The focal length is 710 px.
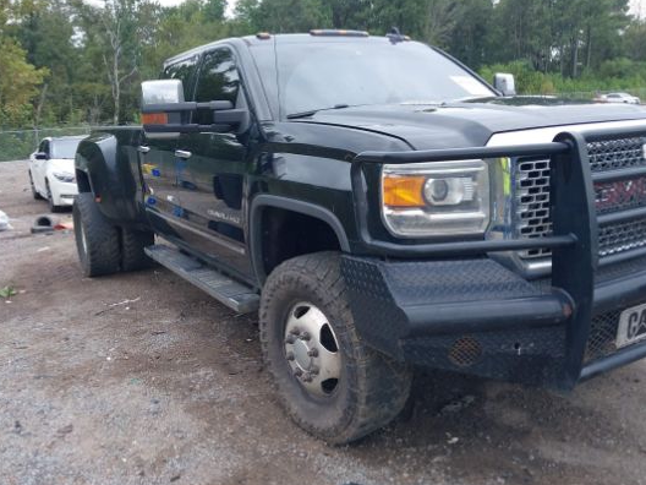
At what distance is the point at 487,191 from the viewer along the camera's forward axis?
2.77m

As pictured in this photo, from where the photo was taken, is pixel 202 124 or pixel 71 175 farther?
pixel 71 175

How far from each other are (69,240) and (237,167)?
6.40 meters

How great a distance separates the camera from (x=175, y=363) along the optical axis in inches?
185

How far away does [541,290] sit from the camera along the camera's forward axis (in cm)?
270

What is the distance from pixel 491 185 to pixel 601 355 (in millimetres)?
889

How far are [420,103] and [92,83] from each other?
2198 inches

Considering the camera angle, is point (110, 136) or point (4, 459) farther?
point (110, 136)

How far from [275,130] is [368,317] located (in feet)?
4.40

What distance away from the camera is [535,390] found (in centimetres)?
395

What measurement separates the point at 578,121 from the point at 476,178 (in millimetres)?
641

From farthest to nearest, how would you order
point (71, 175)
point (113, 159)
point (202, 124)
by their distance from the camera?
point (71, 175), point (113, 159), point (202, 124)

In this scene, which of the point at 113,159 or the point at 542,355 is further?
the point at 113,159

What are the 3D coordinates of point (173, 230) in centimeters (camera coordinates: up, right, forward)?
(9, -114, 546)

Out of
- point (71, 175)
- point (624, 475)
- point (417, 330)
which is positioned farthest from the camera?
point (71, 175)

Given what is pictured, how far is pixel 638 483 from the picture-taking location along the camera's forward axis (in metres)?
3.01

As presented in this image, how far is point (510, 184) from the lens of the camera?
2741 mm

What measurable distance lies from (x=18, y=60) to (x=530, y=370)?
37.4 metres

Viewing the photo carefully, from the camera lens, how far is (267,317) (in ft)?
12.1

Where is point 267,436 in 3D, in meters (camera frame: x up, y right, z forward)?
(-0.97, -0.28, 3.57)

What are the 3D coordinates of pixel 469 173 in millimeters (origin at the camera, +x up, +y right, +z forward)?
(268, 568, 2748)

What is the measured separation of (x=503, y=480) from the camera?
3.08 meters

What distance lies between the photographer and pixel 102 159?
6501 millimetres
